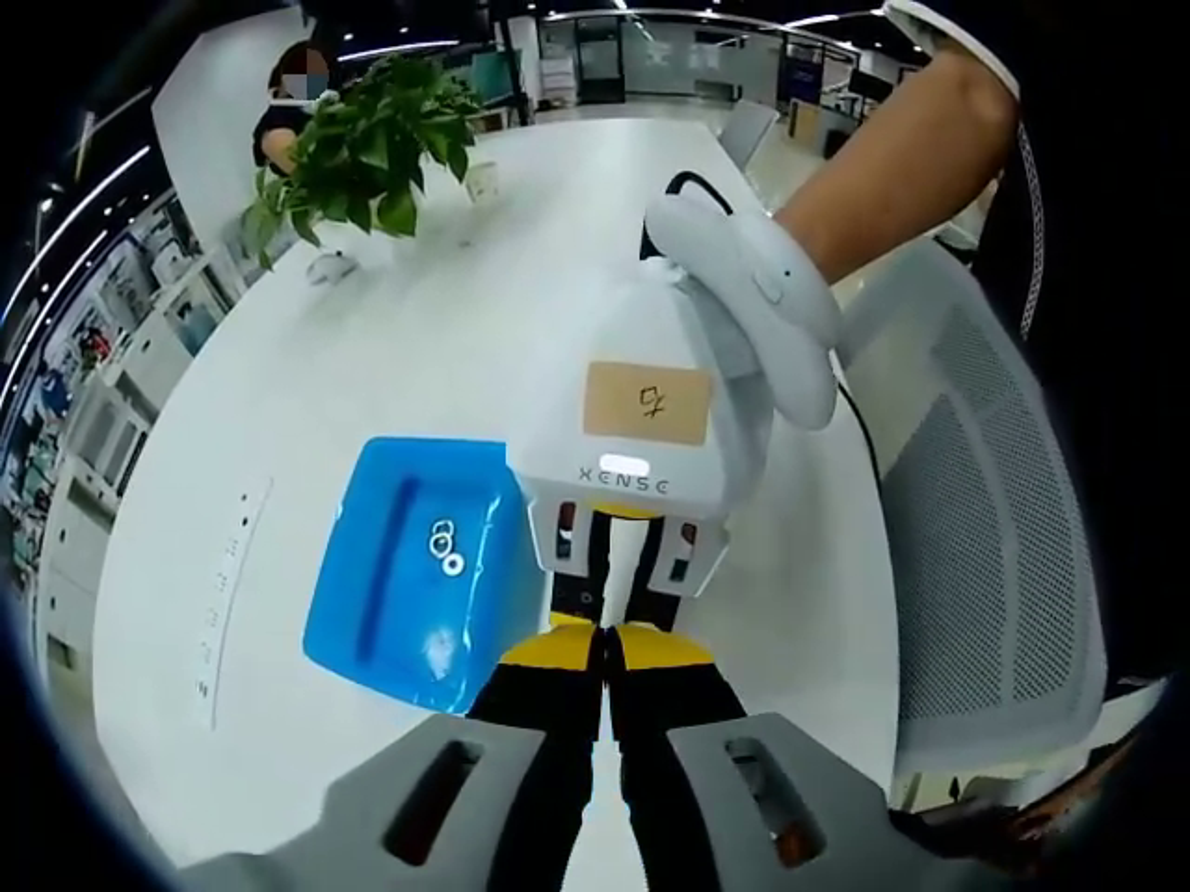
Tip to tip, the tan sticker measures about 0.025 metres.
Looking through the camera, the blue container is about 0.225 metres away.
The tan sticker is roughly 0.015 metres across.
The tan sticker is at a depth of 0.080 metres.
